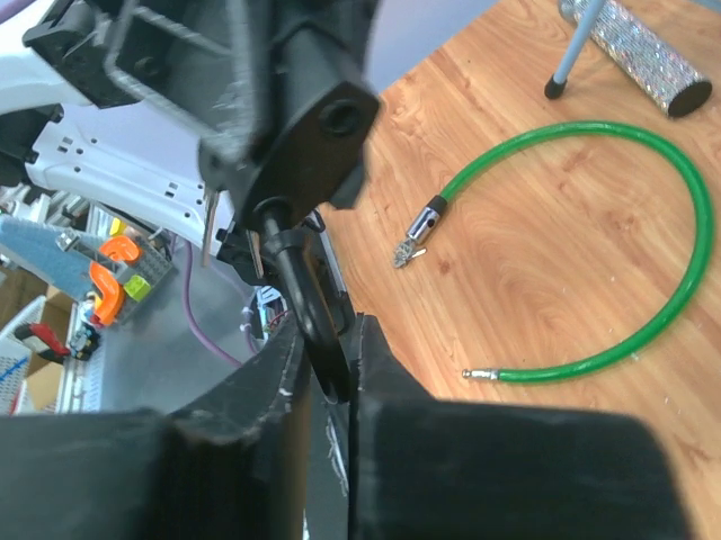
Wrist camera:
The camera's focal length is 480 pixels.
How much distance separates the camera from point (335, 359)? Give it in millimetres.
122 millimetres, roughly.
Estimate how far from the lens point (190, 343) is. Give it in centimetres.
It's 69.6 centimetres away.
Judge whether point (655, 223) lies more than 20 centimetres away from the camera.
yes
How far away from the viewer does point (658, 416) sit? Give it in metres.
Approximately 0.354 metres.
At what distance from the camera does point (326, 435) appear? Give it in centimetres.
It's 49.4 centimetres away.
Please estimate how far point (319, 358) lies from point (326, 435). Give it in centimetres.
Somewhere around 40.1 centimetres.
